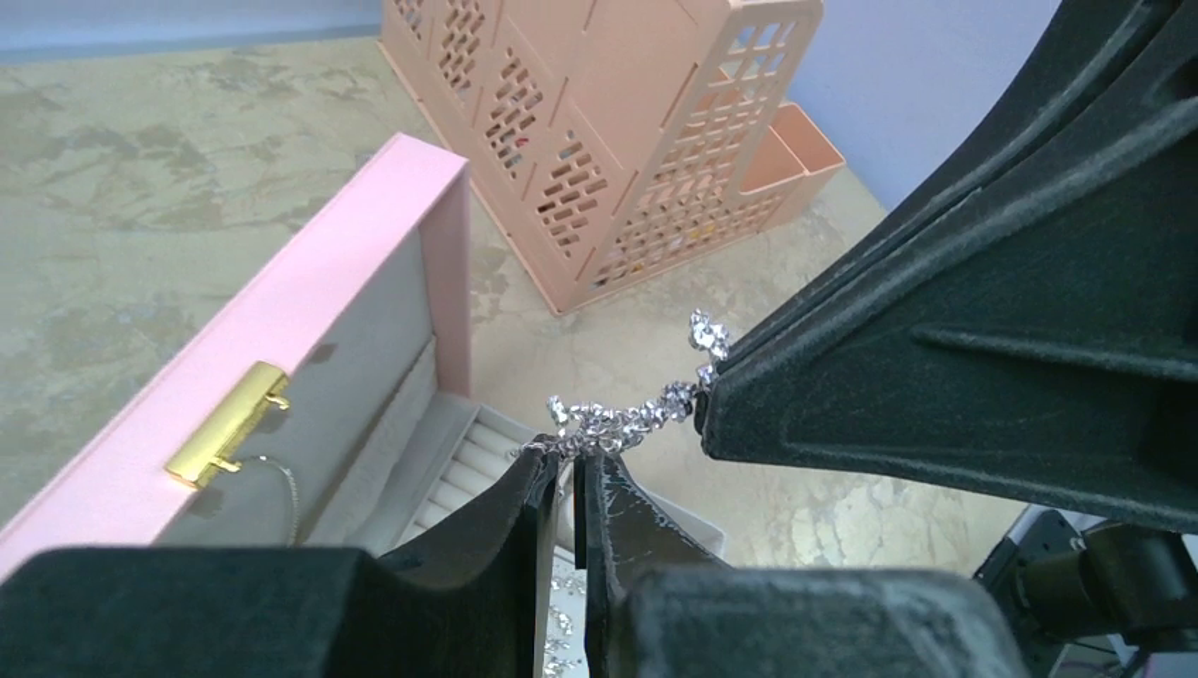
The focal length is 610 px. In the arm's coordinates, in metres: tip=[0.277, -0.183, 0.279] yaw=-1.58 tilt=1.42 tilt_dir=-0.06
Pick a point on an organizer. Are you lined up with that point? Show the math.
Organizer: pixel (608, 127)
Spot straight below the gripper: (446, 619)
Gap right in the picture ≈ 0.039 m
Gap up in the picture ≈ 0.250 m
Picture right, in the arm's axes = (cos(yaw), sin(yaw)) = (cos(-1.58), sin(-1.58)) = (-0.009, -1.000)
Picture up, in the arm's axes = (-sin(yaw), cos(yaw)) = (1.000, -0.009)
Move = gap right * picture right + gap up * picture up = 0.039 * (-0.009, -1.000) + 0.250 * (1.000, -0.009) = (0.250, -0.041) m
Goal = tip + move = (0.277, -0.183) + (0.250, -0.041) = (0.527, -0.224) m
Distance to move = sqrt(0.250^2 + (-0.041)^2) = 0.253 m
Lined up (within 0.02 m)? 0.253 >= 0.02, so no
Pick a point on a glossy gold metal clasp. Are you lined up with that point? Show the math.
Glossy gold metal clasp: pixel (226, 424)
Spot straight below the gripper: (446, 619)
Gap right in the picture ≈ -0.079 m
Gap up in the picture ≈ -0.001 m
Picture right, in the arm's axes = (cos(yaw), sin(yaw)) = (cos(-1.58), sin(-1.58)) = (-0.009, -1.000)
Picture up, in the arm's axes = (-sin(yaw), cos(yaw)) = (1.000, -0.009)
Move = gap right * picture right + gap up * picture up = -0.079 * (-0.009, -1.000) + (-0.001) * (1.000, -0.009) = (0.000, 0.079) m
Goal = tip + move = (0.277, -0.183) + (0.000, 0.079) = (0.277, -0.104) m
Distance to move = sqrt(0.000^2 + 0.079^2) = 0.079 m
Lined up (within 0.02 m)? 0.079 >= 0.02, so no
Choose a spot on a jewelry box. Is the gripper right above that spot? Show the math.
Jewelry box: pixel (297, 304)
Spot straight below the gripper: (446, 619)
Gap right in the picture ≈ -0.074 m
Gap up in the picture ≈ 0.037 m
Picture right, in the arm's axes = (cos(yaw), sin(yaw)) = (cos(-1.58), sin(-1.58)) = (-0.009, -1.000)
Picture up, in the arm's axes = (-sin(yaw), cos(yaw)) = (1.000, -0.009)
Move = gap right * picture right + gap up * picture up = -0.074 * (-0.009, -1.000) + 0.037 * (1.000, -0.009) = (0.038, 0.074) m
Goal = tip + move = (0.277, -0.183) + (0.038, 0.074) = (0.315, -0.109) m
Distance to move = sqrt(0.038^2 + 0.074^2) = 0.083 m
Lined up (within 0.02 m)? 0.083 >= 0.02, so no
